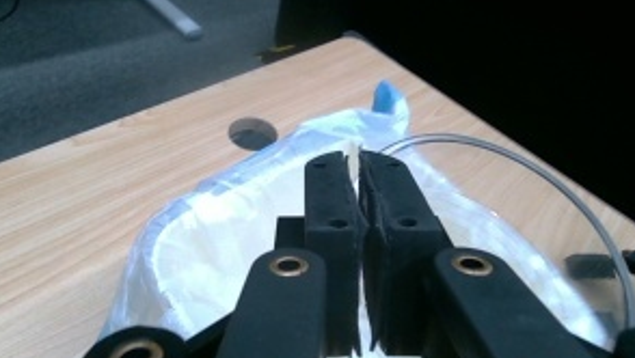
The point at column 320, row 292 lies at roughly 6.7 cm from the camera.
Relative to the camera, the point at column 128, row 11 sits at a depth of 169.1 cm.
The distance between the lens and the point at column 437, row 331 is 7.8 cm.
